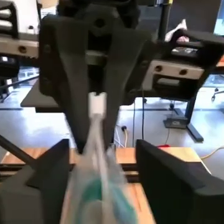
Q: Tell me which of point (7, 64) and point (178, 134) is more distant from the lens.
A: Point (178, 134)
Q: Which is farther from the spot the photo was taken from, point (20, 58) or point (152, 178)?
A: Point (20, 58)
Q: How far does the camera sit from point (123, 151), in cm?
A: 82 cm
Q: Give an estimate of the distance between point (127, 153) and point (178, 134). (in cm)
A: 176 cm
Q: Point (214, 16) closer than point (127, 153)?
A: No
Q: Estimate, in the real 3D scene, the distance from point (214, 16) to point (7, 64). (in cm)
A: 369 cm
